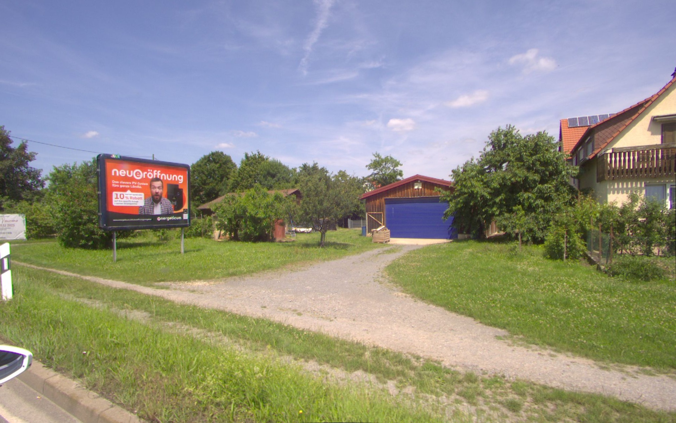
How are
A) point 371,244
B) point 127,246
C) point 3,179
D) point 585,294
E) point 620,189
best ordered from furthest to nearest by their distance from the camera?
1. point 3,179
2. point 371,244
3. point 127,246
4. point 620,189
5. point 585,294

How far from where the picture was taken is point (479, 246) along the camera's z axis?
1860 cm

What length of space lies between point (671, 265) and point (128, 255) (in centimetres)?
2035

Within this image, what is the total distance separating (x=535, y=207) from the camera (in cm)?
1885

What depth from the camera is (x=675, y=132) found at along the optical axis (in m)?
15.9

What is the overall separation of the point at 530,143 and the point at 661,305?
18041 millimetres

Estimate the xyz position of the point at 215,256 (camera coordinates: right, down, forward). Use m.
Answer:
(-5.31, 1.58, 14.95)

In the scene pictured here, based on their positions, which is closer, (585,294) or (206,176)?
(585,294)

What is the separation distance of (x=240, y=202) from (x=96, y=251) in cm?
762

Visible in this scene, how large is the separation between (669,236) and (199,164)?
60.1m

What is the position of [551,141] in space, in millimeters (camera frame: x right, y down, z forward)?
(13618, -4704, 22142)

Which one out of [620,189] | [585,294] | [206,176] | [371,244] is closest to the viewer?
[585,294]

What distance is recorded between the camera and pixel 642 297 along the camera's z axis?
7.22 metres

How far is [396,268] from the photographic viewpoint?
12.2 m

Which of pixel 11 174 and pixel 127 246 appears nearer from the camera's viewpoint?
pixel 127 246

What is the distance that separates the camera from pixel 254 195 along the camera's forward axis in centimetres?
2171

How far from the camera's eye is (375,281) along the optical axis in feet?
34.0

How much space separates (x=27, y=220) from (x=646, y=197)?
37164 millimetres

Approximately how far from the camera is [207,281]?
35.1 ft

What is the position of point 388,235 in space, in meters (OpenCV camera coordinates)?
(3.88, 1.32, 26.56)

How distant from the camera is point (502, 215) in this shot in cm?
1985

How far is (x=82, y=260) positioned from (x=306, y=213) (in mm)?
10218

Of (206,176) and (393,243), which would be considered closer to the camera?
(393,243)
